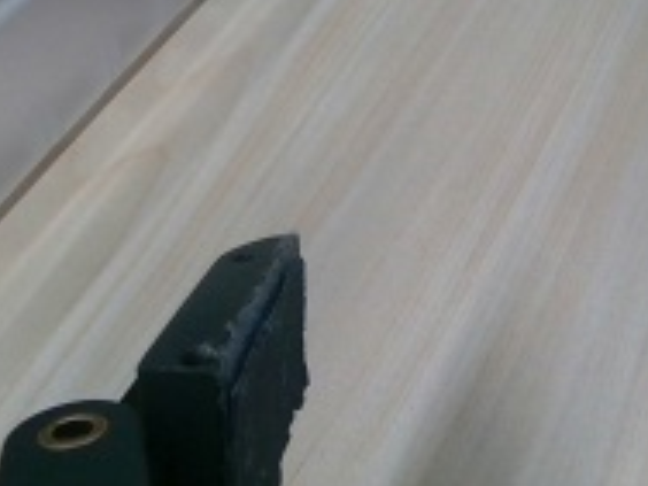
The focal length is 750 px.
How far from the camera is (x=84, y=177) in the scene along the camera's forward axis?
0.645ft

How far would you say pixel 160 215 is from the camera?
0.622ft

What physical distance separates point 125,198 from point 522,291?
0.327ft

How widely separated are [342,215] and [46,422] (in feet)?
0.403

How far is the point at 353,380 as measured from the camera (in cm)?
16.4

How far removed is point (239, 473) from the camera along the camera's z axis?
7.4cm

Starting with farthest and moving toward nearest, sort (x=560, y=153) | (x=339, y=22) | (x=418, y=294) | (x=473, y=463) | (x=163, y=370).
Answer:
(x=339, y=22), (x=560, y=153), (x=418, y=294), (x=473, y=463), (x=163, y=370)

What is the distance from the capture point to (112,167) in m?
0.198

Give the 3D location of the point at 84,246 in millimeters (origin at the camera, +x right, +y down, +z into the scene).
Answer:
(-55, 1, 185)

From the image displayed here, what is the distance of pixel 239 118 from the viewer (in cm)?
20.6

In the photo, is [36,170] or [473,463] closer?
[473,463]

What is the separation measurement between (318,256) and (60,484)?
12.1 cm

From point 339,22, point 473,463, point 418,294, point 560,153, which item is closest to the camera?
point 473,463

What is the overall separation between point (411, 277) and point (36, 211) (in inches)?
3.61

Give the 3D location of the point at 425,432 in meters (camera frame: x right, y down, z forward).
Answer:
(0.022, 0.040, 0.157)

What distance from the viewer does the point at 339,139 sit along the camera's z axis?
20.2 cm

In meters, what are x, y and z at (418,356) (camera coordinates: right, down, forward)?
(0.022, 0.025, 0.166)

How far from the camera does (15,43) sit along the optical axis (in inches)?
6.31

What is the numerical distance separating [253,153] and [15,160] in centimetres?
5.5

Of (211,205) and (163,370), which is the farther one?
(211,205)

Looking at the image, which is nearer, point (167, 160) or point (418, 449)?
point (418, 449)

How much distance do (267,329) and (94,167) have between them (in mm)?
130

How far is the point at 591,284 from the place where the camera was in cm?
17.5
